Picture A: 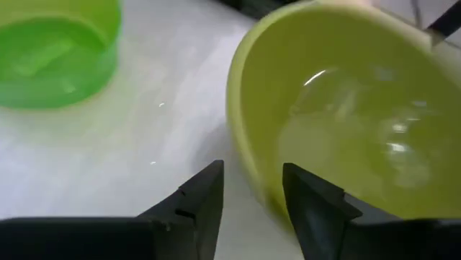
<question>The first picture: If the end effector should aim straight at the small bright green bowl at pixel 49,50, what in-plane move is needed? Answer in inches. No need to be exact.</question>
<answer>left: 6 in, up: 2 in</answer>
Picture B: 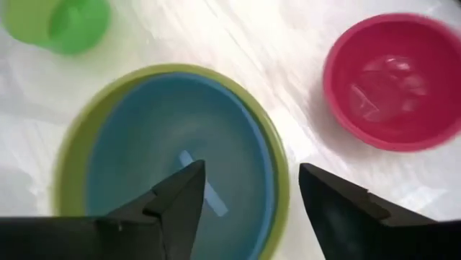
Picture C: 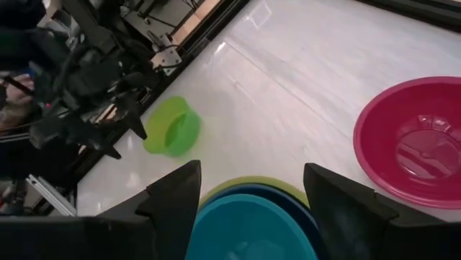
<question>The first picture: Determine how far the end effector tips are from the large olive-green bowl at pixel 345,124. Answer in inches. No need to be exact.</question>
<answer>5 in</answer>
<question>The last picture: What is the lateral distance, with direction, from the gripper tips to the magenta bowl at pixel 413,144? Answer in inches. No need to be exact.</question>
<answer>right: 7 in</answer>
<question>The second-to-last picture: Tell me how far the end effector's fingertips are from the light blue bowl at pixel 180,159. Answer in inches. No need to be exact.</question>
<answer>5 in</answer>
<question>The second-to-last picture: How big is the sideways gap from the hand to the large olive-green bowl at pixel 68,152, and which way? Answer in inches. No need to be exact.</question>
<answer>left: 6 in</answer>
